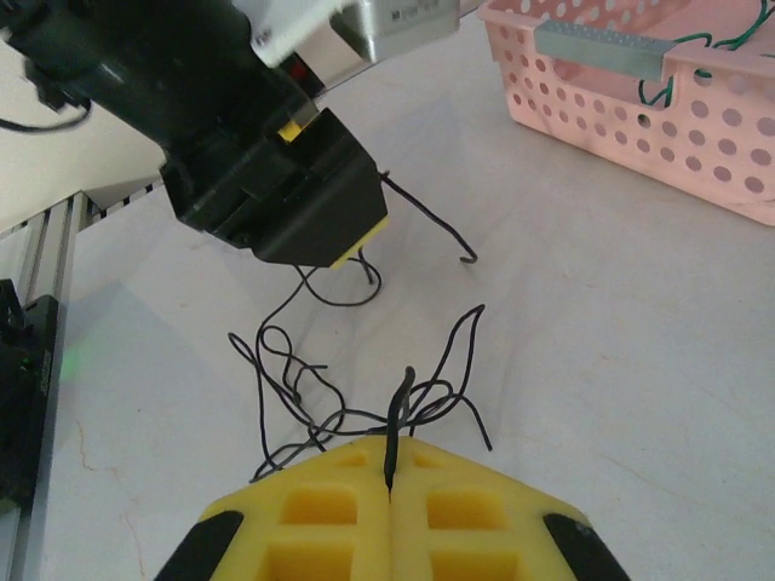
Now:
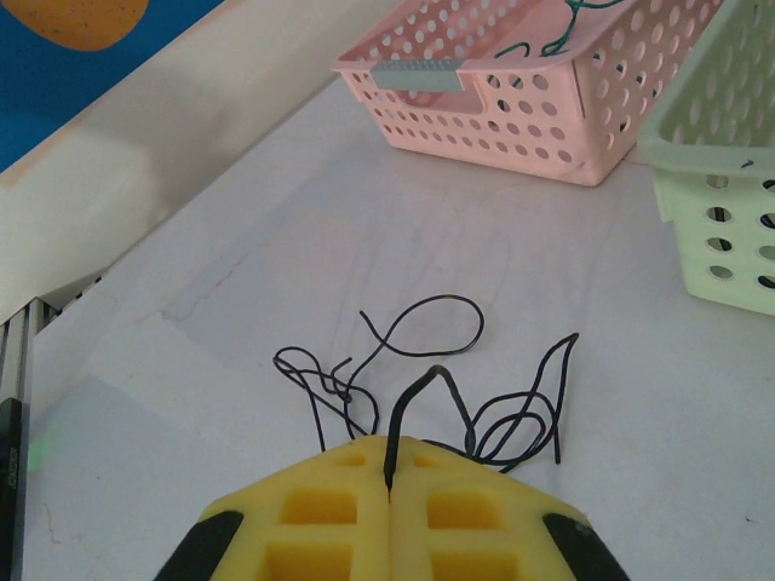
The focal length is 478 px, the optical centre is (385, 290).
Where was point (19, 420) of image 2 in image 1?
[55, 321]
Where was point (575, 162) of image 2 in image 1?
[766, 195]
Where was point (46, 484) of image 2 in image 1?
[79, 400]
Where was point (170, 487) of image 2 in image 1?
[219, 444]
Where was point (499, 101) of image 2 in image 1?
[696, 102]
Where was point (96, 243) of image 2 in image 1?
[152, 148]
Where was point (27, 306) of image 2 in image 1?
[71, 198]
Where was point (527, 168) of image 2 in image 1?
[688, 185]
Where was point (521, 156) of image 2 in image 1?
[688, 170]
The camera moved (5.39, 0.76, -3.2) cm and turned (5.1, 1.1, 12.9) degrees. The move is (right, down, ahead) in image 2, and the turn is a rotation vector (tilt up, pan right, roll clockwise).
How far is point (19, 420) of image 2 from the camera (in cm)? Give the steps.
In image 1: (55, 321)
Lens distortion: small
With the camera's turn undone = (55, 321) rotated by (-5.1, -1.1, -12.9) degrees = (56, 441)
Shift in x = 56 - 19 = 37 px
Pixels from centre = 56 - 385 = -329 px
Depth = (focal length * move right - pixels from centre * move ahead) / shift = (478 * 5.39 - (-329) * (-3.2)) / 37 = (2576.42 - 1052.8) / 37 = 1523.62 / 37 = 41.2 cm
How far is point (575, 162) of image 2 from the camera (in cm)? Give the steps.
In image 1: (766, 195)
Lens distortion: small
With the camera's turn undone = (766, 195) rotated by (-5.1, -1.1, -12.9) degrees = (719, 161)
Shift in x = 719 - 575 = 144 px
Pixels from centre = 719 - 385 = 334 px
Depth = (focal length * move right - pixels from centre * move ahead) / shift = (478 * 5.39 - 334 * (-3.2)) / 144 = (2576.42 - (-1068.8)) / 144 = 3645.22 / 144 = 25.3 cm
